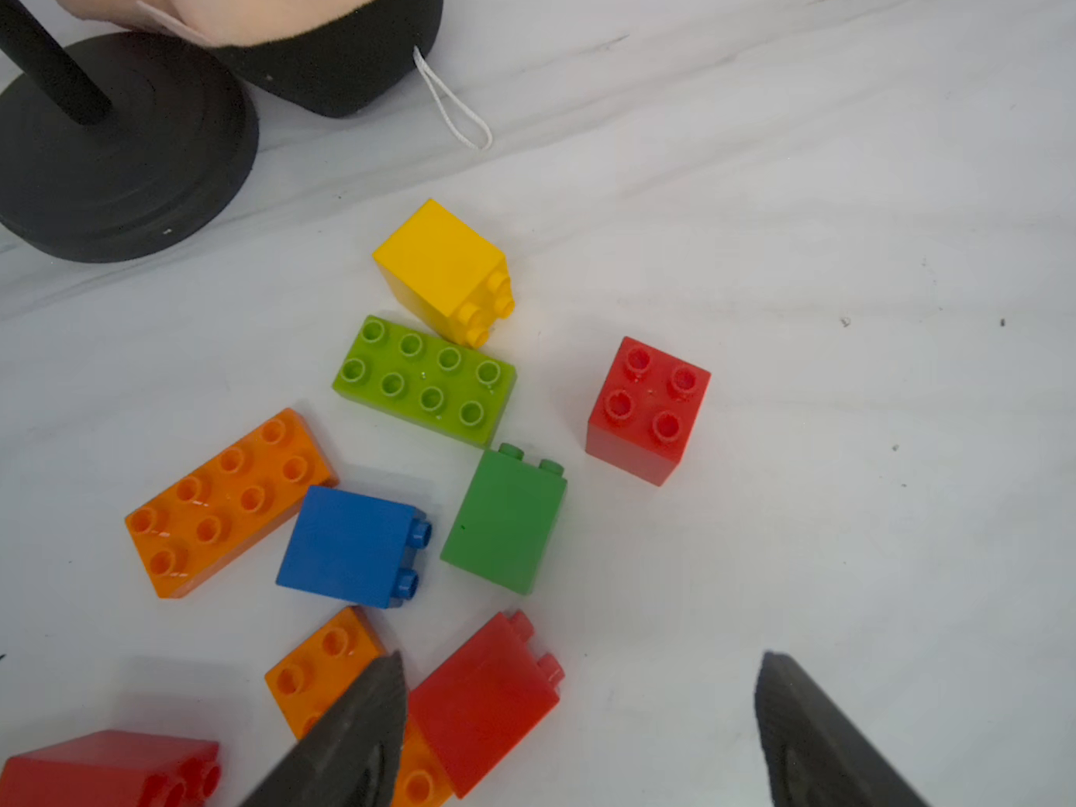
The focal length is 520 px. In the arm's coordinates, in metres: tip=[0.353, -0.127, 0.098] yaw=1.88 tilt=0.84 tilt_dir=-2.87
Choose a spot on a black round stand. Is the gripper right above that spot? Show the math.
Black round stand: pixel (112, 150)
Spot straight below the gripper: (576, 651)
Gap right in the picture: about -0.195 m
Gap up in the picture: about 0.182 m
Picture right, in the arm's axes = (cos(yaw), sin(yaw)) = (cos(1.88), sin(1.88)) = (-0.304, 0.953)
Picture up, in the arm's axes = (-sin(yaw), cos(yaw)) = (-0.953, -0.304)
Move = gap right * picture right + gap up * picture up = -0.195 * (-0.304, 0.953) + 0.182 * (-0.953, -0.304) = (-0.114, -0.241) m
Target = tip + move = (0.353, -0.127) + (-0.114, -0.241) = (0.239, -0.368) m
Length of the move = sqrt((-0.114)^2 + (-0.241)^2) = 0.267 m
Lined up (within 0.02 m)? 0.267 >= 0.02, so no
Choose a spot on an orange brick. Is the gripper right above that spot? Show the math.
Orange brick: pixel (321, 664)
Spot straight below the gripper: (576, 651)
Gap right in the picture: about -0.082 m
Gap up in the picture: about -0.002 m
Picture right, in the arm's axes = (cos(yaw), sin(yaw)) = (cos(1.88), sin(1.88)) = (-0.304, 0.953)
Picture up, in the arm's axes = (-sin(yaw), cos(yaw)) = (-0.953, -0.304)
Move = gap right * picture right + gap up * picture up = -0.082 * (-0.304, 0.953) + (-0.002) * (-0.953, -0.304) = (0.027, -0.078) m
Target = tip + move = (0.353, -0.127) + (0.027, -0.078) = (0.380, -0.205) m
Length of the move = sqrt(0.027^2 + (-0.078)^2) = 0.083 m
Lined up (within 0.02 m)? 0.083 >= 0.02, so no
